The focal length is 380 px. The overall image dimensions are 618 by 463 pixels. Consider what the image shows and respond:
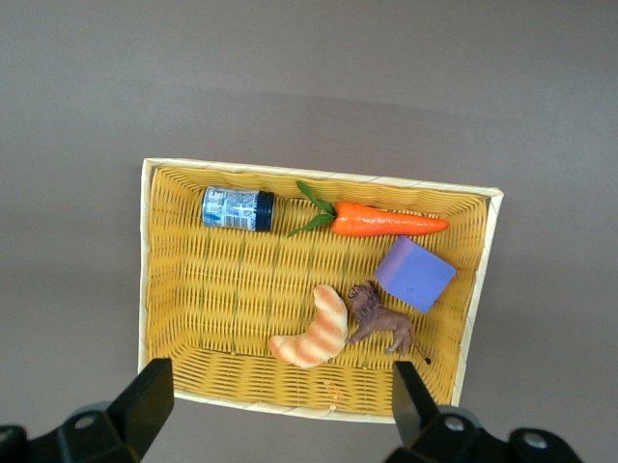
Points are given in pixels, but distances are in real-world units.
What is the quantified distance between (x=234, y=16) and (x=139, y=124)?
0.561 ft

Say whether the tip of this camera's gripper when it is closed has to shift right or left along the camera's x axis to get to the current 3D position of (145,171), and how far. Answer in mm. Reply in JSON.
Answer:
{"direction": "left", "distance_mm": 166}

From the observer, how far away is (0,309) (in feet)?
1.624

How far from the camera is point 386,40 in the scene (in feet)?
1.423

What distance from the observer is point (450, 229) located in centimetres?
45.9

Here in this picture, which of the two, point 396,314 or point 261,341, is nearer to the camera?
point 396,314

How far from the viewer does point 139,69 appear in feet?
1.455

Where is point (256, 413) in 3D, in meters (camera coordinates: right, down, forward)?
(-0.076, 0.250, 0.514)

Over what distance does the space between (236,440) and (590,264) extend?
52.8 centimetres

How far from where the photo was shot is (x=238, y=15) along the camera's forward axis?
17.00 inches

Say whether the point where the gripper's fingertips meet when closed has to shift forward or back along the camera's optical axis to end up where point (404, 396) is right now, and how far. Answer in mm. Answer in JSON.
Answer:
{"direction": "back", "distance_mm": 37}

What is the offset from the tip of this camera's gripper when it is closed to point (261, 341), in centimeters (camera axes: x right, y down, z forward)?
(-5.6, 8.5, 33.1)

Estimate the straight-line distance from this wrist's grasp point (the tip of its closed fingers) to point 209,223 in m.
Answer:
0.285

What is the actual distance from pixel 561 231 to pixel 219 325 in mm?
454

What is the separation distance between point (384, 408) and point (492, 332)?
176 mm

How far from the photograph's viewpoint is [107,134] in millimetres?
456

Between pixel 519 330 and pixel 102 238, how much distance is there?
55.6cm

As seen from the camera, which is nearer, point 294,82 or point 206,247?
point 294,82

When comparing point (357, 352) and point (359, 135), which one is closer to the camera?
point (359, 135)

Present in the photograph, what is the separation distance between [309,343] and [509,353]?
0.268 m

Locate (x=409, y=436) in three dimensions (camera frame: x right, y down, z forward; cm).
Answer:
(3.2, 6.5, 11.9)

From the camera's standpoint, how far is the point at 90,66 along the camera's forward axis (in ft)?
1.455

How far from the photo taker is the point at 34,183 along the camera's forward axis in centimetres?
46.7

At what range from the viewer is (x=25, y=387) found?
51.3 cm

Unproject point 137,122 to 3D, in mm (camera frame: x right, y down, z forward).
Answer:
(-212, -135, 454)
